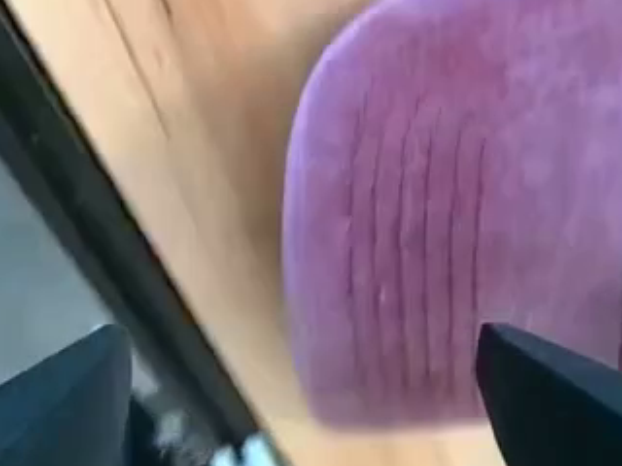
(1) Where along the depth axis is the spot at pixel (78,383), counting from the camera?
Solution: 7.7 centimetres.
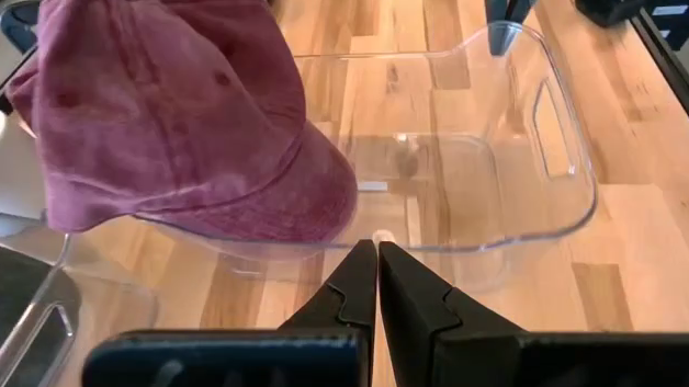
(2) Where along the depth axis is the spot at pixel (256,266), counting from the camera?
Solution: 29.8 centimetres.
